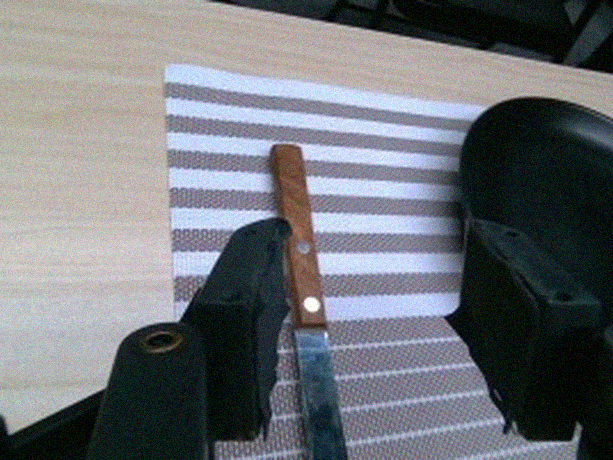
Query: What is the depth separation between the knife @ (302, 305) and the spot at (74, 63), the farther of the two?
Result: 1.8 inches
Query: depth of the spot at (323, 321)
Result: 8.0 inches
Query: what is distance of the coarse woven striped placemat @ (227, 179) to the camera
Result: 9.4 inches
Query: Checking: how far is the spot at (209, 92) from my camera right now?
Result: 10.5 inches
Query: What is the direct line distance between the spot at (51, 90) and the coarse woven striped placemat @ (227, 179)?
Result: 3.6 inches
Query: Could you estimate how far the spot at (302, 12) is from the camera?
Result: 57.3 inches
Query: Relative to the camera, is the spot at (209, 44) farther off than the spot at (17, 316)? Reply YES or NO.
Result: YES
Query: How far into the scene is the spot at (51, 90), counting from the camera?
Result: 9.4 inches
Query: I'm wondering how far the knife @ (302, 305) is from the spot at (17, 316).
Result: 4.1 inches
